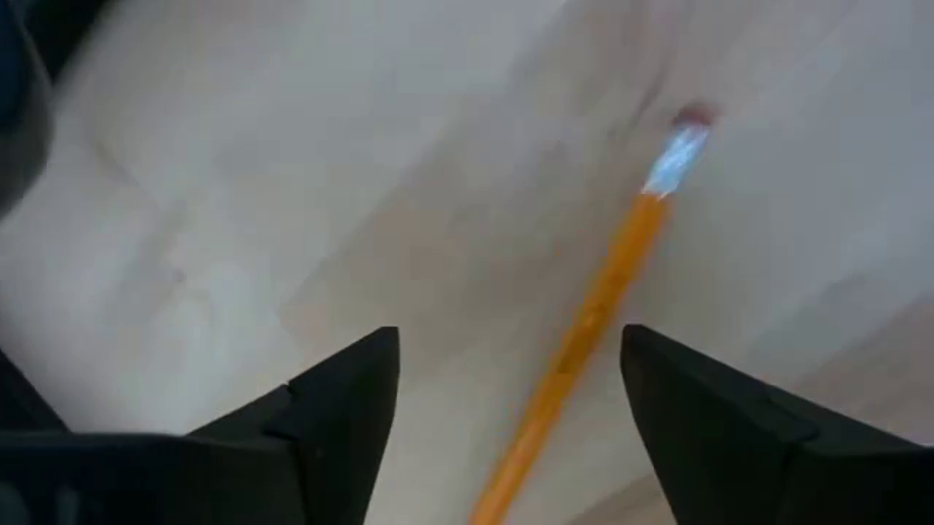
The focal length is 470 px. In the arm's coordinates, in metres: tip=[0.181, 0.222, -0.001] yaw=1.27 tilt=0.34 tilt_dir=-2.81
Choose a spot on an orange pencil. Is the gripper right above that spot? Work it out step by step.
Orange pencil: pixel (585, 328)
Spot straight below the gripper: (519, 337)
Gap right in the image ≈ 0.016 m
Gap up in the image ≈ 0.003 m
Image right, in the arm's axes = (cos(yaw), sin(yaw)) = (cos(1.27), sin(1.27)) = (0.296, 0.955)
Image up, in the arm's axes = (-sin(yaw), cos(yaw)) = (-0.955, 0.296)
Move = gap right * image right + gap up * image up = 0.016 * (0.296, 0.955) + 0.003 * (-0.955, 0.296) = (0.002, 0.016) m
New position = tip + move = (0.181, 0.222) + (0.002, 0.016) = (0.183, 0.238) m
Length of the move = sqrt(0.002^2 + 0.016^2) = 0.016 m
Lined up (within 0.02 m)? 0.016 < 0.02, so yes
